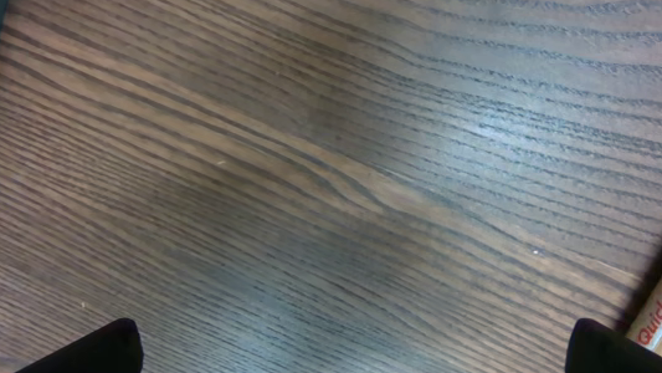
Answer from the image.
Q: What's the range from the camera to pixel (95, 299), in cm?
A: The camera is 20.1 cm from pixel (95, 299).
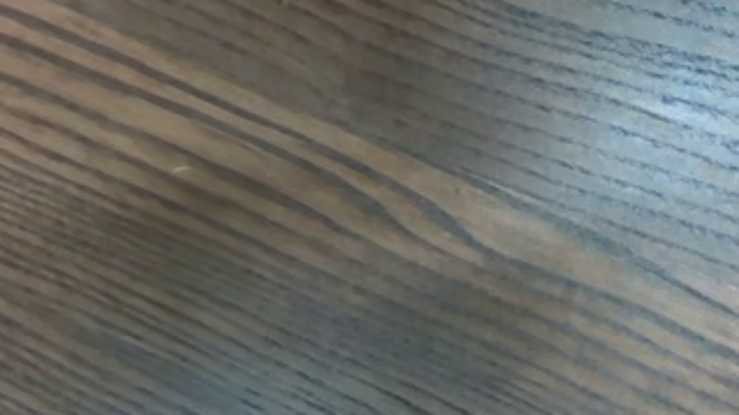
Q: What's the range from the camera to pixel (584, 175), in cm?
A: The camera is 17.3 cm from pixel (584, 175).
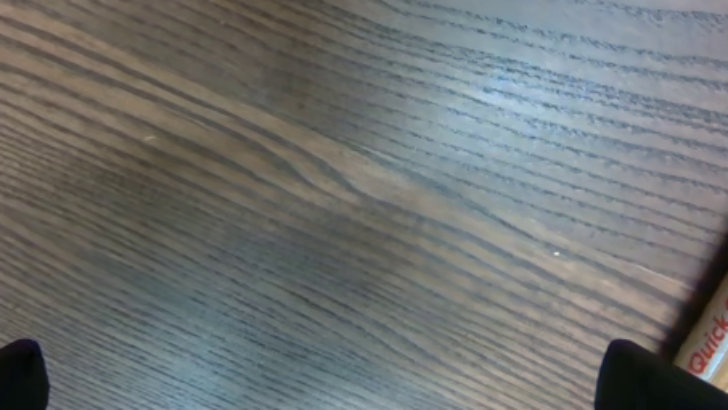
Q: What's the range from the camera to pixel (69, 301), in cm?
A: The camera is 18.6 cm from pixel (69, 301).
